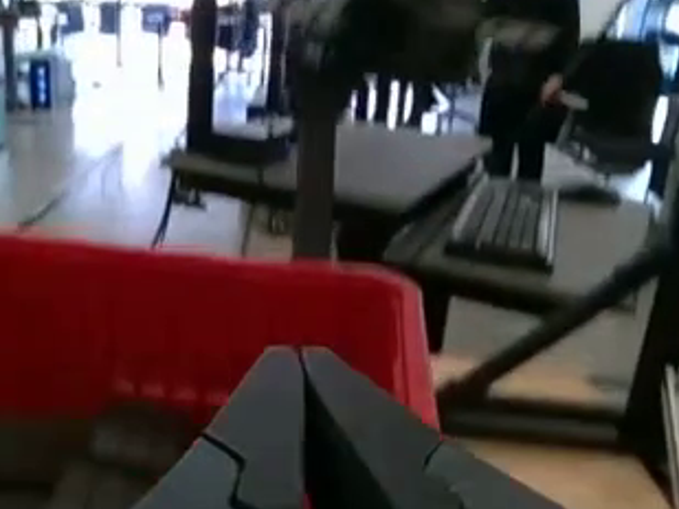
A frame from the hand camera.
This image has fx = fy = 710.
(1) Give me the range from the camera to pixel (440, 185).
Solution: 128.8 centimetres.
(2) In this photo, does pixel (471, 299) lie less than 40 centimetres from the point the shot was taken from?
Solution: No.
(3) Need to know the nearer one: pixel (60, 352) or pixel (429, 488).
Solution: Pixel (429, 488), I think.
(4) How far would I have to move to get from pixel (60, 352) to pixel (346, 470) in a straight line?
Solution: Roughly 64.5 centimetres.
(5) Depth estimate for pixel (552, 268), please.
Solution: 110.3 centimetres or so.
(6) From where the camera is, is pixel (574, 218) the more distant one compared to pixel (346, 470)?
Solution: Yes.
